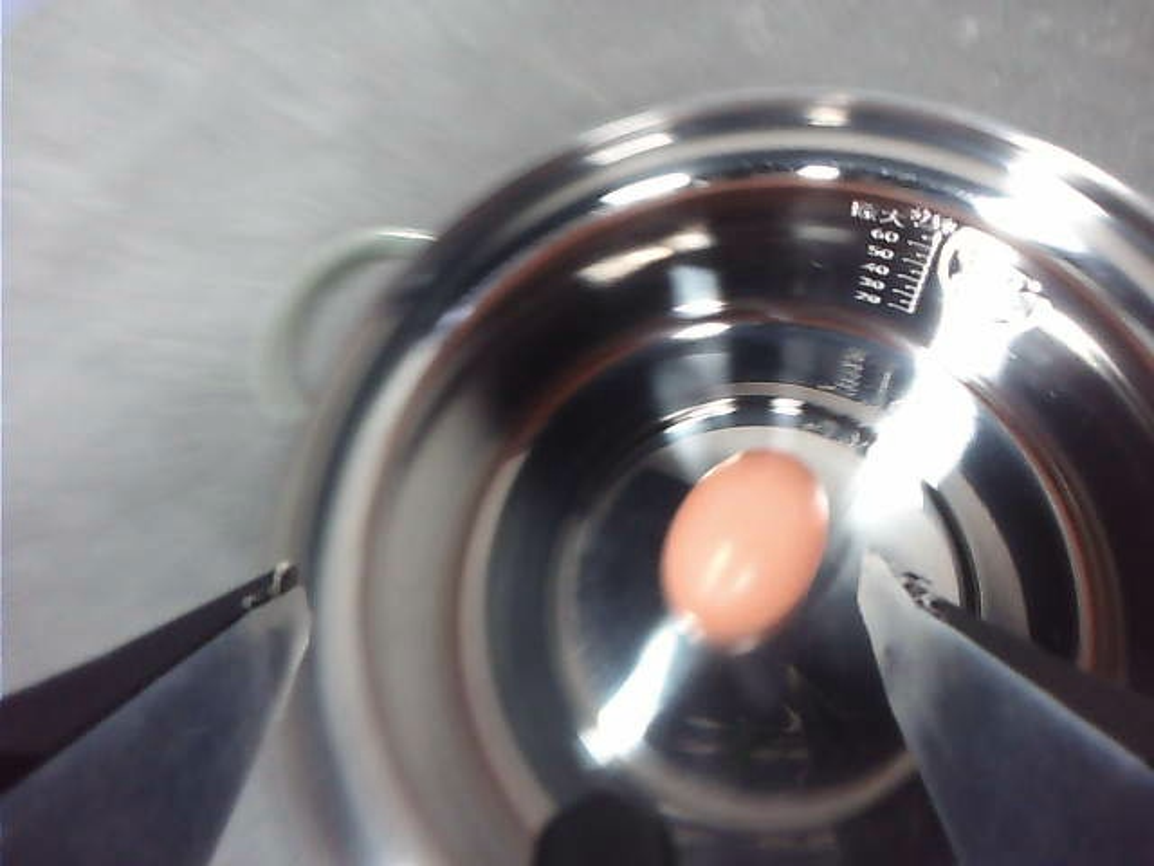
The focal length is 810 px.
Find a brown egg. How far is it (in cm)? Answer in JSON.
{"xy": [747, 531], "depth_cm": 22.3}
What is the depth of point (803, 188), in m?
0.22
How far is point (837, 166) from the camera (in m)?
0.21
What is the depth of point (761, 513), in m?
0.22
